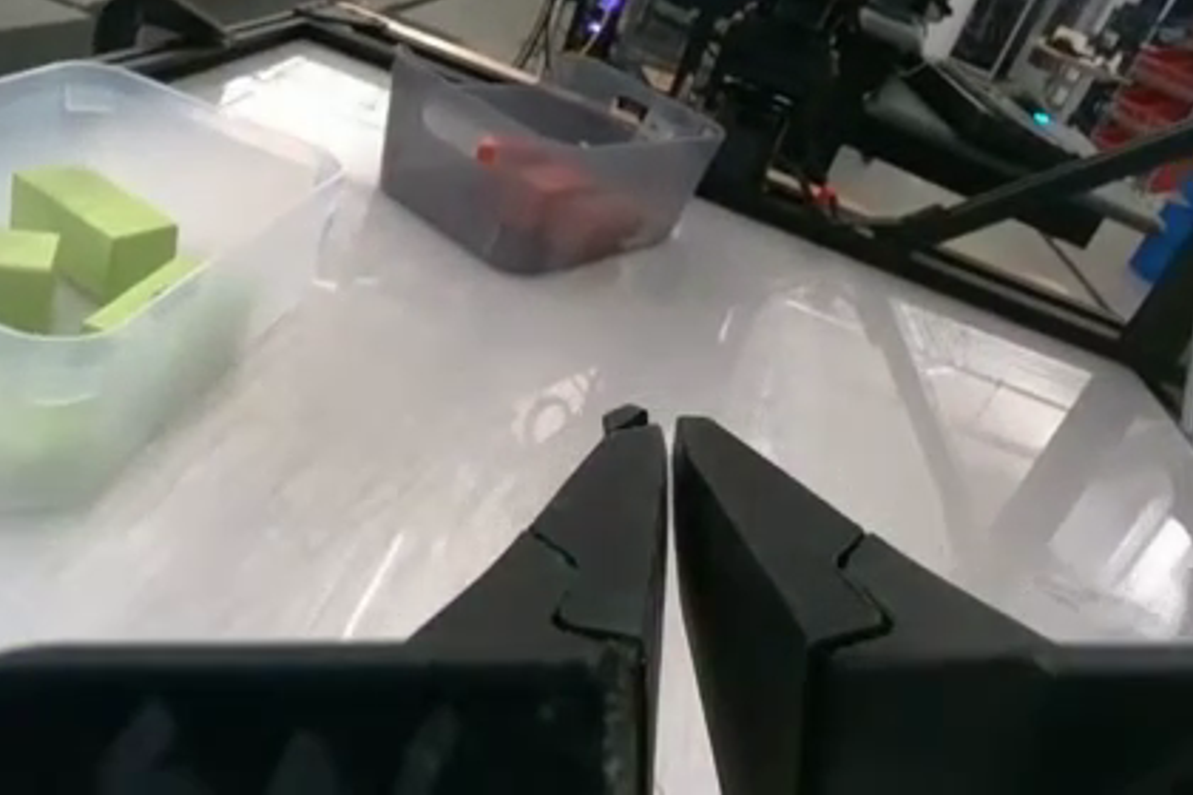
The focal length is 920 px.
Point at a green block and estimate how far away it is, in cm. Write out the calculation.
Location: (72, 203)
Edge pixels: (15, 180), (152, 271)
Apparent size = √((152 − 15)² + (271 − 180)²) = 164 px
Actual size ≈ 5.8 cm
Depth = focal length × actual size / apparent size = 920 × 5.8 / 164 = 32.5 cm
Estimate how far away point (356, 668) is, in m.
0.04
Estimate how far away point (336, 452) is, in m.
0.29
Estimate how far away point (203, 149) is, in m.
0.38
